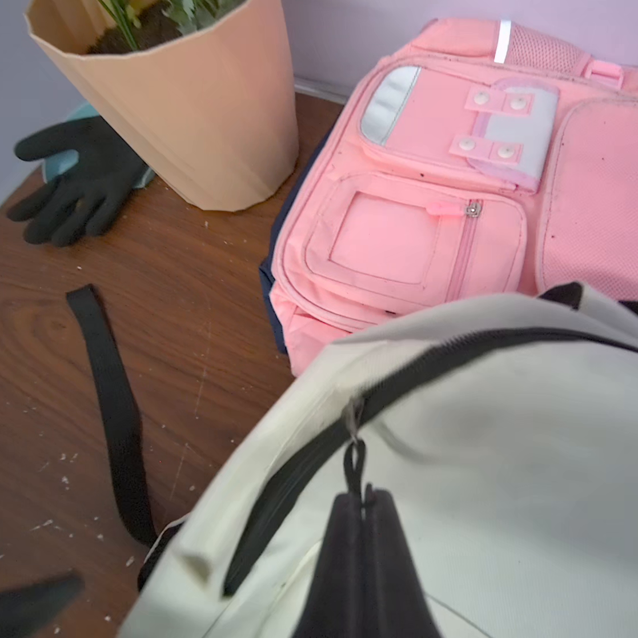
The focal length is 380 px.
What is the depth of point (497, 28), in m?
0.362
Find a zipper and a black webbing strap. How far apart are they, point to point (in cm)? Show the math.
Zipper: at (474, 205), depth ≈ 31.3 cm
Black webbing strap: at (120, 413), depth ≈ 35.0 cm
Gap across the image ≈ 35.2 cm
Depth gap = 35.0 − 31.3 = 3.7 cm
Straight-line distance = √(gap across the image² + depth gap²) = √(35.2² + 3.7²) = 35.4 cm
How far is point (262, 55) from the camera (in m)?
0.306
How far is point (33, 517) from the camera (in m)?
0.321
